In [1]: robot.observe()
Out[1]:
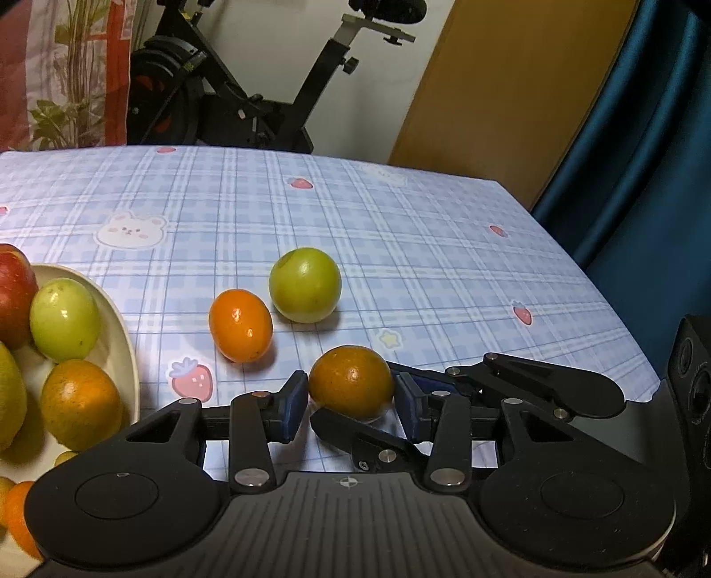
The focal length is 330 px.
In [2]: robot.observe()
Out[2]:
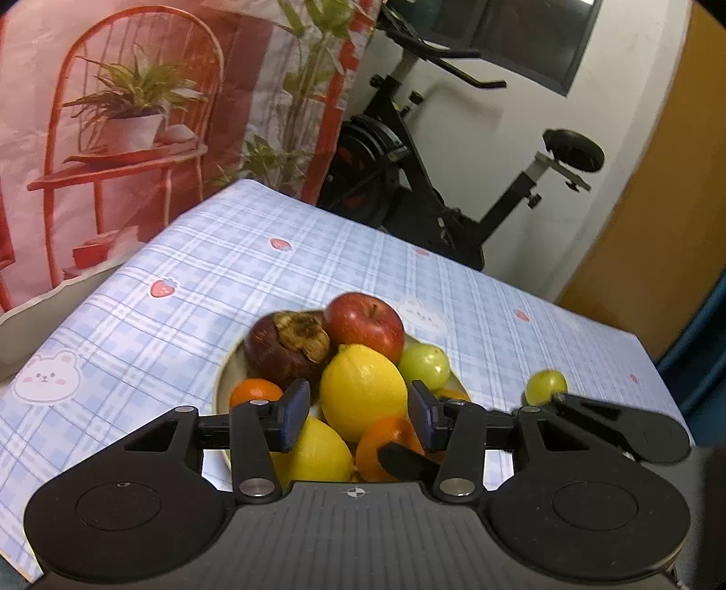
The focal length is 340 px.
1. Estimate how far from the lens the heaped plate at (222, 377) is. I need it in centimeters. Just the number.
20.5
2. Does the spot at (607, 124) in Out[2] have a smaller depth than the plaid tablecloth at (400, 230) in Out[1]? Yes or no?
no
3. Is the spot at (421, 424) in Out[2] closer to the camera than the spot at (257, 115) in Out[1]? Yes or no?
yes
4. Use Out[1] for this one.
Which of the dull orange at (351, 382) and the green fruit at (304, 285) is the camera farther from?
green fruit
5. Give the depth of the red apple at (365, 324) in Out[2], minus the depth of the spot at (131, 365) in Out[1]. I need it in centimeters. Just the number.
10.6
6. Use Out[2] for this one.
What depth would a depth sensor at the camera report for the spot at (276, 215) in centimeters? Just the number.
46.2
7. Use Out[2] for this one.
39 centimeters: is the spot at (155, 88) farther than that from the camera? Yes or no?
yes
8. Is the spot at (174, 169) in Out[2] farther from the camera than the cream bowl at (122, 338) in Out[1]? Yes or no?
yes
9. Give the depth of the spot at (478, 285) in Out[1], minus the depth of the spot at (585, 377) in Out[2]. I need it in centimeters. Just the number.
-8.2
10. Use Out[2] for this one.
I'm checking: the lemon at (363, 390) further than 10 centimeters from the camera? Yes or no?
yes
